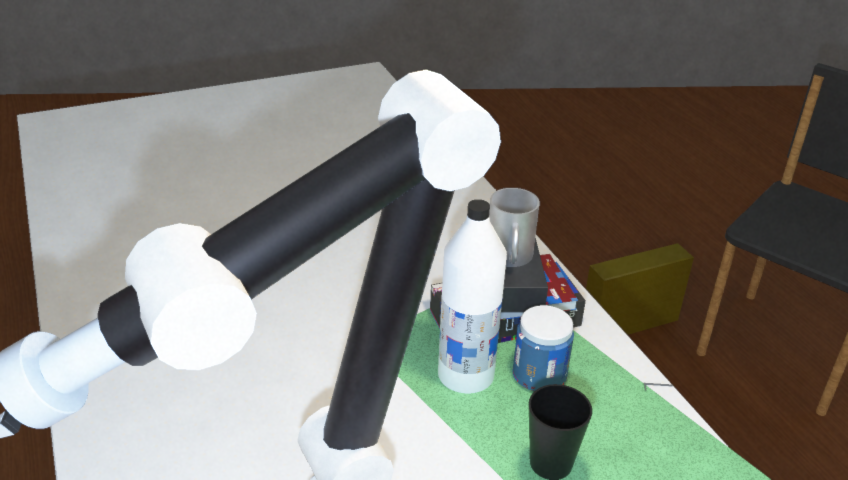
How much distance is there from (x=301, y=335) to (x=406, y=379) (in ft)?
0.647

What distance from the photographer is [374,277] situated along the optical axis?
0.938 m

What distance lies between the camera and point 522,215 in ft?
4.363

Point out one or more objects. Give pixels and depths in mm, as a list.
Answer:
- bottle (471, 303): 1230 mm
- mug (515, 224): 1328 mm

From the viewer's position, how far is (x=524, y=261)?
138.6 centimetres

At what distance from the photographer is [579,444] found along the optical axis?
1167 millimetres

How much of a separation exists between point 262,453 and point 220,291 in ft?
1.893

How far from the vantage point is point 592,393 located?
133.9cm

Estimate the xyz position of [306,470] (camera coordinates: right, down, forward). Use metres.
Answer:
(-0.161, 0.316, 1.204)

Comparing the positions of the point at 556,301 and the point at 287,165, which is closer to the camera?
the point at 556,301

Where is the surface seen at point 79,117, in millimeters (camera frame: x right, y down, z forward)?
(-789, -281, 2015)

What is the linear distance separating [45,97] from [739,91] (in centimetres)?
332.6

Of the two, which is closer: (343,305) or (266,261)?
(266,261)

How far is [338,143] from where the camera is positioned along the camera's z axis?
1.950 meters

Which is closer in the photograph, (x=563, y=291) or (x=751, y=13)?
(x=563, y=291)

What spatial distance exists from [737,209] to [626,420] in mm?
2392

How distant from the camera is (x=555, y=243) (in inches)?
127.54

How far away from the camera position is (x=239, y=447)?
1234mm
